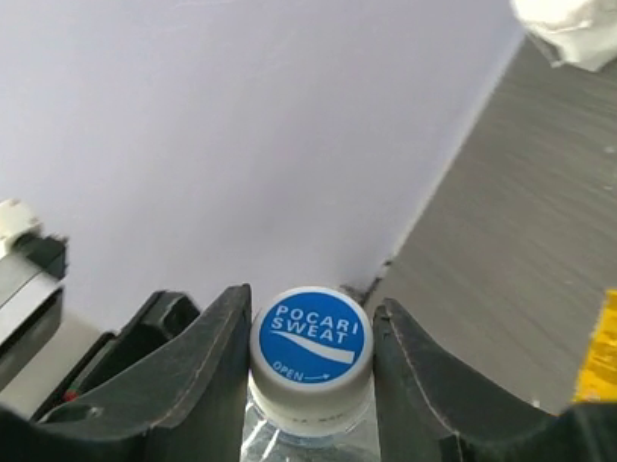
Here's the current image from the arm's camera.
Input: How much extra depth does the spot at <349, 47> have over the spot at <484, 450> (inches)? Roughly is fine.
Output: 28 in.
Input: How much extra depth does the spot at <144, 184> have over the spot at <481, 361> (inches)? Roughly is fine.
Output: 5 in.
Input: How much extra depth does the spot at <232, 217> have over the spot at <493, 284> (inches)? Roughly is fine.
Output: 6 in.
